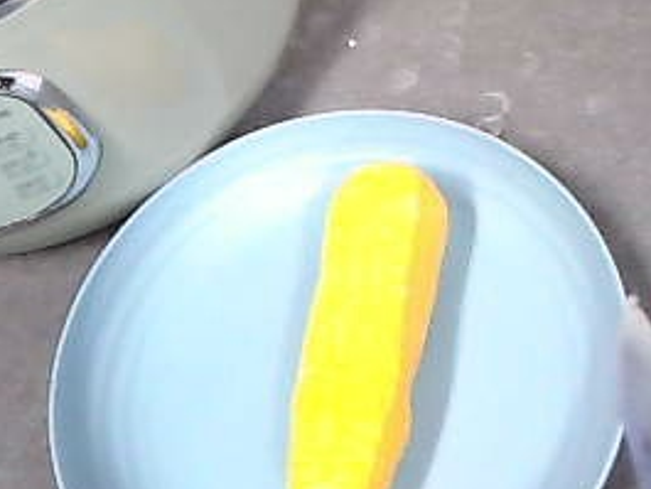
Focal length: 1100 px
depth to the surface at (413,401) (millimetres): 382
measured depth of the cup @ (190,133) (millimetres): no cup in view
depth at the surface at (492,153) (millimetres): 407
pixel of the plate: (178,470)
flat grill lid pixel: not visible
